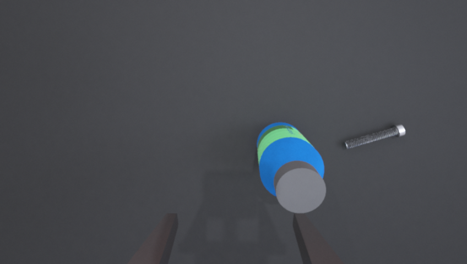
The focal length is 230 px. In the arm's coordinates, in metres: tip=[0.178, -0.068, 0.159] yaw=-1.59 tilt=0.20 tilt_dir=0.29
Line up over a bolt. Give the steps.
Bolt: at (376, 136)
Going straight down, the gripper lands at: (243, 139)
Error right in the picture ≈ 0.128 m
Error up in the picture ≈ 0.007 m
Picture right, in the arm's axes = (cos(yaw), sin(yaw)) = (cos(-1.59), sin(-1.59)) = (-0.019, -1.000)
Picture up, in the arm's axes = (-sin(yaw), cos(yaw)) = (1.000, -0.019)
Move = error right · picture right + error up · picture up = 0.128 · (-0.019, -1.000) + 0.007 · (1.000, -0.019) = (0.005, -0.128) m
New position = tip + move = (0.178, -0.068) + (0.005, -0.128) = (0.183, -0.196) m
Length of the move = √(0.005² + (-0.128)²) = 0.128 m
Lined up before moving (within 0.02 m)? 0.128 ≥ 0.02, so no
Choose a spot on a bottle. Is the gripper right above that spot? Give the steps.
Bottle: at (291, 168)
Going straight down, the gripper lands at: (243, 139)
Error right in the picture ≈ 0.032 m
Error up in the picture ≈ 0.009 m, ignoring height (the point only appears below the landing spot because of the viewpoint)
Picture right, in the arm's axes = (cos(yaw), sin(yaw)) = (cos(-1.59), sin(-1.59)) = (-0.019, -1.000)
Picture up, in the arm's axes = (-sin(yaw), cos(yaw)) = (1.000, -0.019)
Move = error right · picture right + error up · picture up = 0.032 · (-0.019, -1.000) + 0.009 · (1.000, -0.019) = (0.008, -0.032) m
New position = tip + move = (0.178, -0.068) + (0.008, -0.032) = (0.186, -0.100) m
Length of the move = √(0.008² + (-0.032)²) = 0.033 m
Lined up (within 0.02 m)? 0.033 ≥ 0.02, so no
